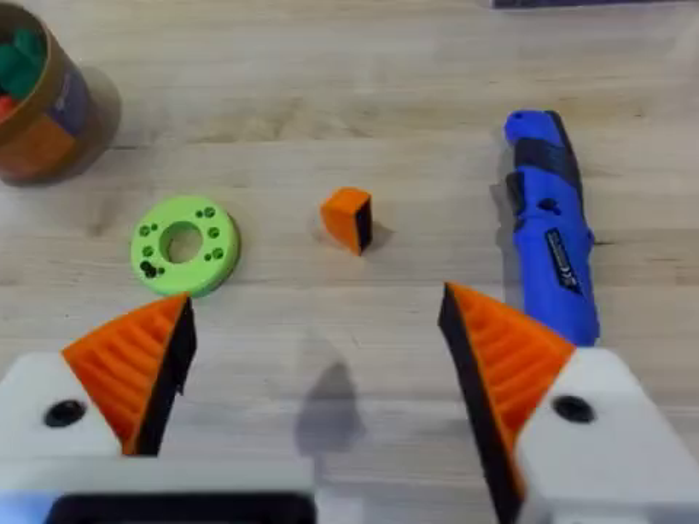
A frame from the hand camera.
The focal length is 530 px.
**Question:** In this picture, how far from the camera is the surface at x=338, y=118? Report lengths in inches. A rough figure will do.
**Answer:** The depth is 19 in.

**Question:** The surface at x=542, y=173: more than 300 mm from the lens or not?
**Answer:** yes

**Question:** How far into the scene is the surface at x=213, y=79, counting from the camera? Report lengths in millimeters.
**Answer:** The camera is 508 mm from the surface at x=213, y=79.

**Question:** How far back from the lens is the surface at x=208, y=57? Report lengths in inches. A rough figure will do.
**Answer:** The camera is 20 in from the surface at x=208, y=57.

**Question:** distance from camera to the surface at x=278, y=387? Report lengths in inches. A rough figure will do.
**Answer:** Around 16 in.

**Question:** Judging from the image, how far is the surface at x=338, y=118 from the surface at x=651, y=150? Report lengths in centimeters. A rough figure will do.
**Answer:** Around 26 cm, point to point.

